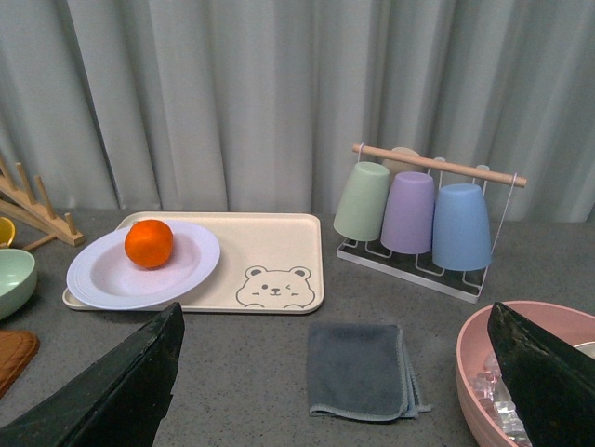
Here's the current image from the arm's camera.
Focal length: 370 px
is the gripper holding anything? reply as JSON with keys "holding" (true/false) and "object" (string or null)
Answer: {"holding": false, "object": null}
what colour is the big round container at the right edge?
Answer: The round container at the right edge is pink.
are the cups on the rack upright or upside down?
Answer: Upside down
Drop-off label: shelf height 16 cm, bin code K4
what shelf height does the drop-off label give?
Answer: The label gives a shelf height of 16 cm.
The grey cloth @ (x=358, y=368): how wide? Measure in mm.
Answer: 124
